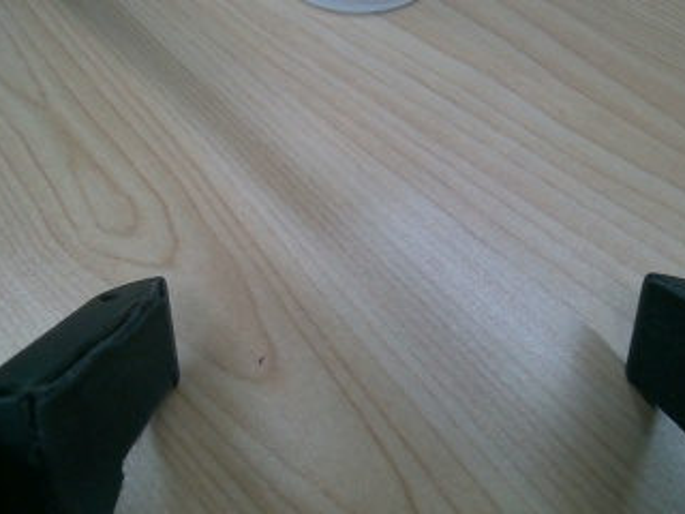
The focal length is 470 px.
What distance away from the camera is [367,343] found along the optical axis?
9.9 centimetres

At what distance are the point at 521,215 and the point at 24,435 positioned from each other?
10.3cm

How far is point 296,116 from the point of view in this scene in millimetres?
128

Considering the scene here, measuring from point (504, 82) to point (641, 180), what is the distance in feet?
0.151

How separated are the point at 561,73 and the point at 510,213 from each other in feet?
0.172

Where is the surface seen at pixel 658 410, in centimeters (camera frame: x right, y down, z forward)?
(6.3, 3.1, 9.0)

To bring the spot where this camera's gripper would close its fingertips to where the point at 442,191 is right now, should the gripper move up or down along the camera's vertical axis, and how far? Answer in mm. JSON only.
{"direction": "up", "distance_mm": 23}

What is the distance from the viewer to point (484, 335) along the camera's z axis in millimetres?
98

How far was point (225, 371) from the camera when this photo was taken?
3.83 inches

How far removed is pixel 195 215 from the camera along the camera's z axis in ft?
0.377

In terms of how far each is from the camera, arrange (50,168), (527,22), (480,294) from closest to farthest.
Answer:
(480,294) → (50,168) → (527,22)

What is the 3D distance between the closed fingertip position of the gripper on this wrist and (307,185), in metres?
0.033

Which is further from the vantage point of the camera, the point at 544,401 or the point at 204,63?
the point at 204,63

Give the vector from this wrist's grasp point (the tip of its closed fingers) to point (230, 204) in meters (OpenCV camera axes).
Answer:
(-0.041, -0.019, 0.004)

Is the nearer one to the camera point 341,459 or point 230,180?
point 341,459

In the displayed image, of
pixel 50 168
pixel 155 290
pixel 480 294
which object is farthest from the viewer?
pixel 50 168

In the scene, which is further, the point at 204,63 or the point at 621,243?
the point at 204,63

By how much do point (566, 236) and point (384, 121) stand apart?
2.19 inches

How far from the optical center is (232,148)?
0.406 feet

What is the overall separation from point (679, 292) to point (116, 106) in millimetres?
140

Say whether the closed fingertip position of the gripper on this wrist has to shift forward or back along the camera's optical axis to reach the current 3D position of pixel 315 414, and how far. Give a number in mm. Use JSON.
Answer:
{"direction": "back", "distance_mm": 19}

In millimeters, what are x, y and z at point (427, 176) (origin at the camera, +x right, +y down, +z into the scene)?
(22, -20, 117)

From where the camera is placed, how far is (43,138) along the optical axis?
0.419ft

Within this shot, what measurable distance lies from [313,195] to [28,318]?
0.226 feet

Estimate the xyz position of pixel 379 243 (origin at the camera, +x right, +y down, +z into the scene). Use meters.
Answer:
(0.009, -0.003, 0.109)

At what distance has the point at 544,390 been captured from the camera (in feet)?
0.304

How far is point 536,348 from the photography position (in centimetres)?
9.7
